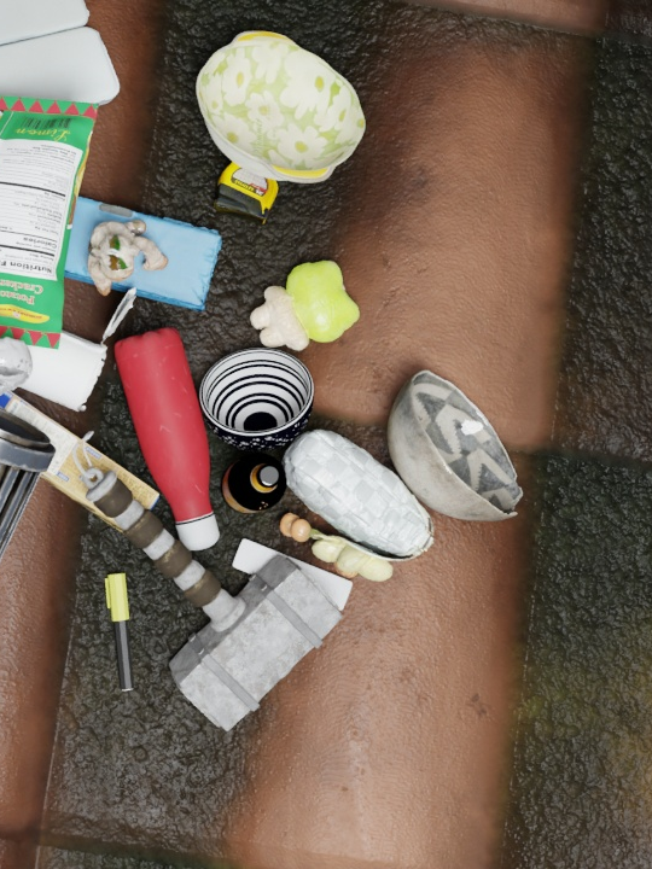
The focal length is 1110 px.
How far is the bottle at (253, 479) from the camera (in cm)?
113.2
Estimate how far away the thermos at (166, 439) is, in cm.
118.7
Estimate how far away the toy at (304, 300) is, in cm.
122.5
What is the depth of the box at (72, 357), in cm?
118.1
